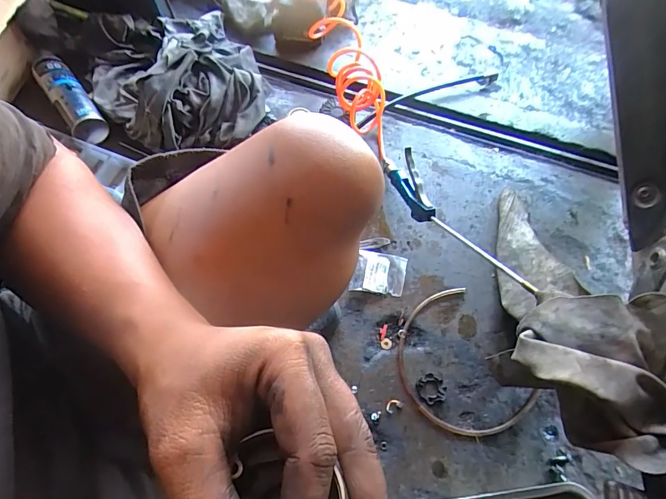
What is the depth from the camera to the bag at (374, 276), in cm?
67.2
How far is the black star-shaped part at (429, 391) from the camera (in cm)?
60.2
